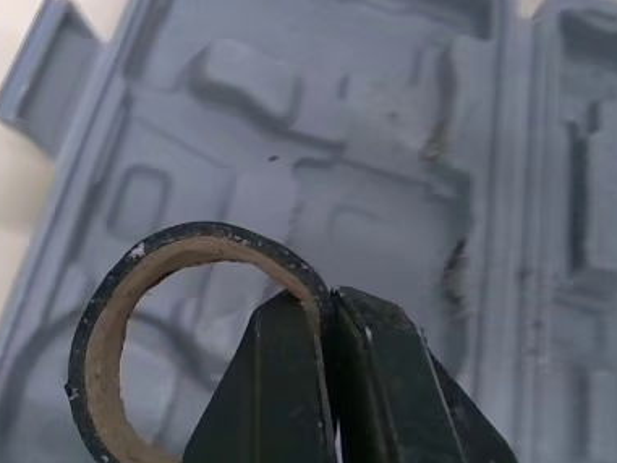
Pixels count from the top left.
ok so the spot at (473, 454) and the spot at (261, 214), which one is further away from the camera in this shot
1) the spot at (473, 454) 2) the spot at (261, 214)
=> 2)
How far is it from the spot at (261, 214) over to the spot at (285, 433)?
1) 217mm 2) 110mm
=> 2)
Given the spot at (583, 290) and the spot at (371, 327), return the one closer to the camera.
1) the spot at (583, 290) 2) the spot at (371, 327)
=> 2)
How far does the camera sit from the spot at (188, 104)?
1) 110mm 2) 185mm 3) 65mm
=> 2)
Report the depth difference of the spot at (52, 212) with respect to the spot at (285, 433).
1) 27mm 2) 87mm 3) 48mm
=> 2)
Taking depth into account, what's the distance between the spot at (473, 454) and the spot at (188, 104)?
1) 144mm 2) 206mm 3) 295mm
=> 1)
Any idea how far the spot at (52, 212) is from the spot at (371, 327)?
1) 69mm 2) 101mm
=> 2)
